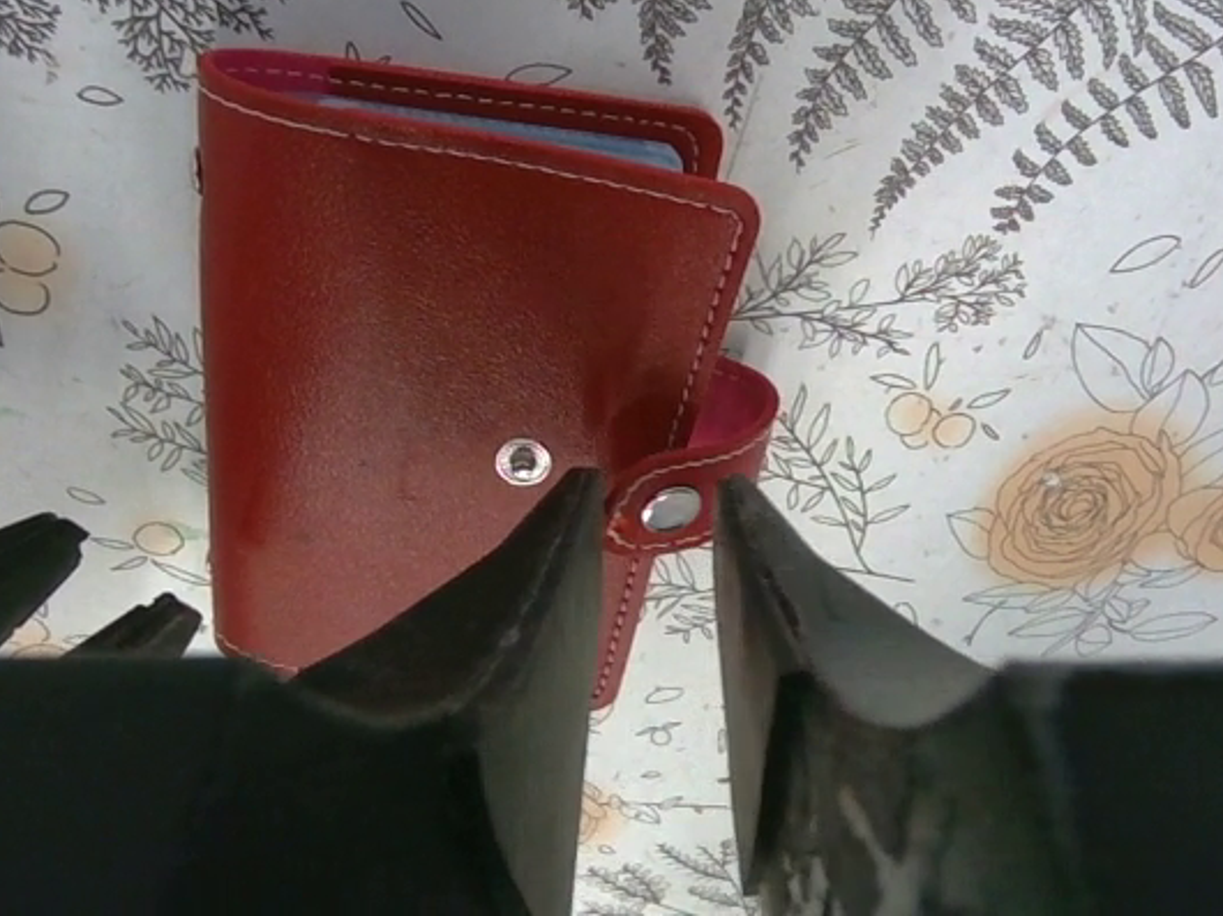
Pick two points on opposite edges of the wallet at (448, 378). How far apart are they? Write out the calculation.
True size ≈ 8.8 cm
Edges: (206, 353), (773, 413)
Apparent size = sqrt((773 - 206)^2 + (413 - 353)^2) = 570 px
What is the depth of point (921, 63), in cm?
15.2
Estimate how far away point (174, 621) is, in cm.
15.2
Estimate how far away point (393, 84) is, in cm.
14.1
